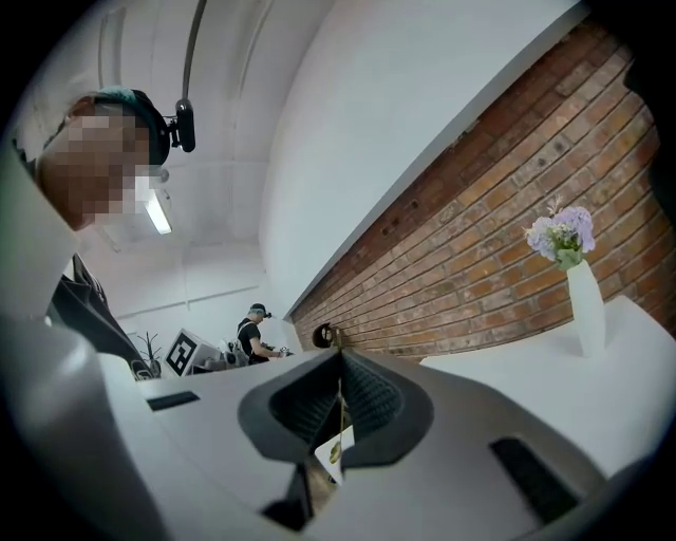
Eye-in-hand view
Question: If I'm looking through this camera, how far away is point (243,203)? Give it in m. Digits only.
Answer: 2.21

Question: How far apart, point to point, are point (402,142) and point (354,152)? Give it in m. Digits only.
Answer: 0.26

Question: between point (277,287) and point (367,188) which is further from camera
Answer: point (277,287)

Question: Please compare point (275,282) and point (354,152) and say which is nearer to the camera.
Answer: point (354,152)

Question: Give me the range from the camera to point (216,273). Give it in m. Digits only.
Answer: 2.52

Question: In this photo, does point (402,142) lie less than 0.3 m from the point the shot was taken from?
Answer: no

